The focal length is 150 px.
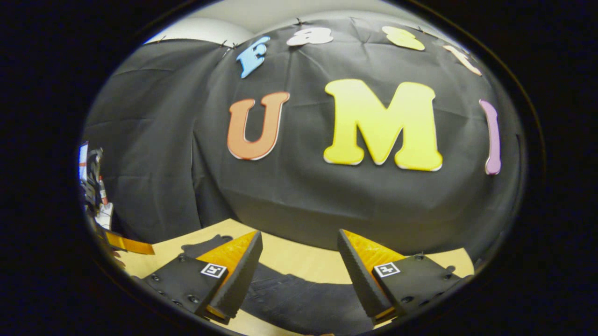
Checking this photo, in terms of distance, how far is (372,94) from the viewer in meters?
0.357

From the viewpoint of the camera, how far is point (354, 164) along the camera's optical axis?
0.396 m

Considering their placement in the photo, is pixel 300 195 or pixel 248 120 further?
pixel 248 120

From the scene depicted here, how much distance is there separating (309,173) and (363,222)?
238 millimetres

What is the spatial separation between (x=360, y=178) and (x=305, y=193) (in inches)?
7.02

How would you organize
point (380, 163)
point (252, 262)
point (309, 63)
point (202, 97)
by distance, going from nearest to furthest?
point (252, 262) → point (380, 163) → point (309, 63) → point (202, 97)

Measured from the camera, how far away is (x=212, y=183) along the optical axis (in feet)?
2.141

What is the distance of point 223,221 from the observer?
2.169ft

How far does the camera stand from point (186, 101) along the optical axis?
494 mm

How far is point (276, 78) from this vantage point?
19.57 inches

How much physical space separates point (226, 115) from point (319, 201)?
616mm

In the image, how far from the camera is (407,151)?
0.324 meters

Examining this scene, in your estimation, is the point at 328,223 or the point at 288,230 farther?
the point at 288,230

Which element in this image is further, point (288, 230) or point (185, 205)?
point (185, 205)

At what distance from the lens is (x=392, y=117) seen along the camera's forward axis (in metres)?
0.337

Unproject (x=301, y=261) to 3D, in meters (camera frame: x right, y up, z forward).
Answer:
(0.005, -0.344, 0.424)

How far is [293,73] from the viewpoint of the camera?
46.5 cm

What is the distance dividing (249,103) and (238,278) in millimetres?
658

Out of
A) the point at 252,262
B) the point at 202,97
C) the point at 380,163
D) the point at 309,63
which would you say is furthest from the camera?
the point at 202,97

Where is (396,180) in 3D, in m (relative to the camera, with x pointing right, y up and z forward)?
(0.261, -0.026, 0.342)

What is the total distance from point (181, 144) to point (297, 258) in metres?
0.757

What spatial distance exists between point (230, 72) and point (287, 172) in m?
0.733

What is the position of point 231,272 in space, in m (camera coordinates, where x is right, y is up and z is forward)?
(-0.043, -0.072, 0.066)
